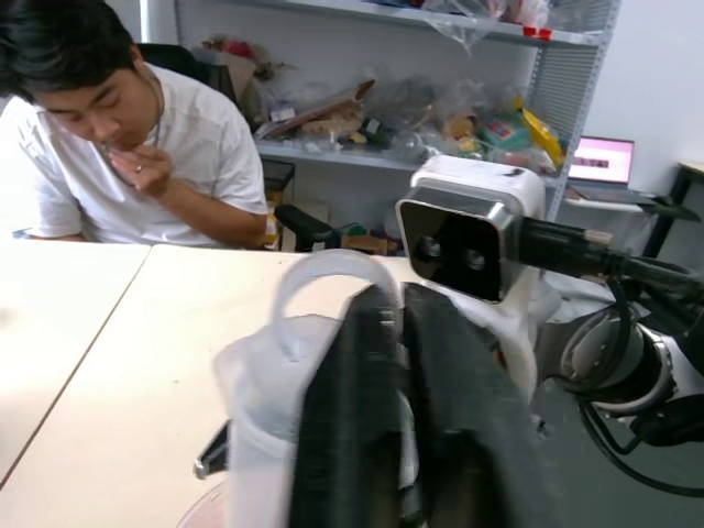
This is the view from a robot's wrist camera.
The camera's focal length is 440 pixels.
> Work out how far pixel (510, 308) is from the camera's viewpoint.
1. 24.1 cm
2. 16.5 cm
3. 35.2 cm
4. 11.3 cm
2
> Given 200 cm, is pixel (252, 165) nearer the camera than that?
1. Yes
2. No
1
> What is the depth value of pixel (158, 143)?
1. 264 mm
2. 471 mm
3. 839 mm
3
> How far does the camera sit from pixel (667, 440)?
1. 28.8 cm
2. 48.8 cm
1
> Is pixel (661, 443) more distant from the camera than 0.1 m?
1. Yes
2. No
1
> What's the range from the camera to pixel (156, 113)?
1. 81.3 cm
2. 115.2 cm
1
